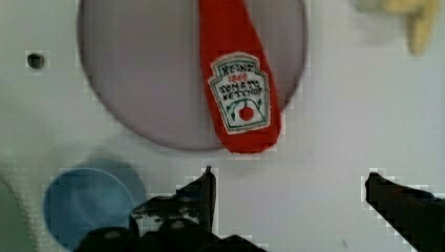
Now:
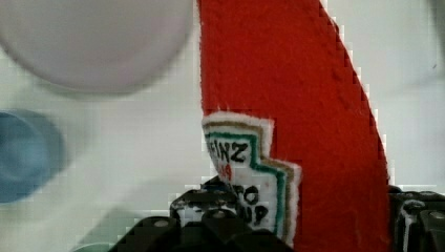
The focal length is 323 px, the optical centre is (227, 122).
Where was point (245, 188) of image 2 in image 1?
moved
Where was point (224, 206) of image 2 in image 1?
on the gripper
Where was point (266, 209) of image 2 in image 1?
moved
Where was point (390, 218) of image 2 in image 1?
on the gripper
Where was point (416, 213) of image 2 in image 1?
on the gripper
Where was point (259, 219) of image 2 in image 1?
moved
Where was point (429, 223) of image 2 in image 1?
on the gripper
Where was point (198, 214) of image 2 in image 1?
on the gripper
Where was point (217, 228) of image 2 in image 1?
on the gripper
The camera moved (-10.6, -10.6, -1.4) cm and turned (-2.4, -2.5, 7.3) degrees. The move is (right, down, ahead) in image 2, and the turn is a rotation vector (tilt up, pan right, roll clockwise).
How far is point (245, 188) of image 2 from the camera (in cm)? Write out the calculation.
In image 1: it moved, so can't triangulate
Estimated depth ≈ 12.0 cm
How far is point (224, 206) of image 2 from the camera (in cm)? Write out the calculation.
In image 1: it moves with the camera, so can't triangulate
Estimated depth ≈ 11.7 cm
